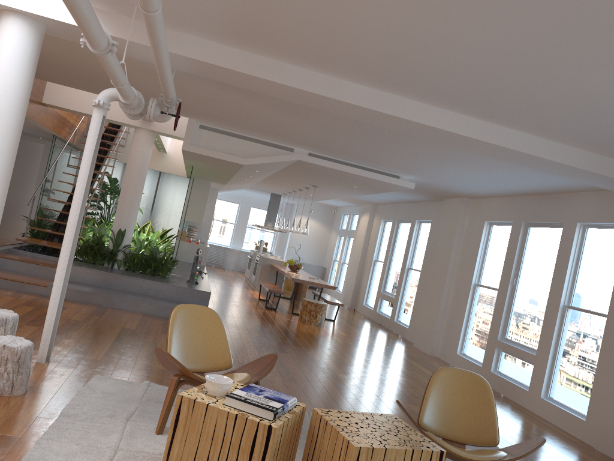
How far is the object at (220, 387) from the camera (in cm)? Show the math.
Edges: (205, 382), (233, 382)
Actual size ~ 14.6 cm
Apparent size = 233 - 205 = 28 px
Focal length ~ 530 px
Depth = focal length * actual size / apparent size = 530 * 14.6 / 28 = 276.4 cm
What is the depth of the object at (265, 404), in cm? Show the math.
Edges: (230, 392), (287, 410)
Actual size ~ 31.5 cm
Apparent size = sqrt((287 - 230)**2 + (410 - 392)**2) = 60 px
Depth = focal length * actual size / apparent size = 530 * 31.5 / 60 = 278.2 cm
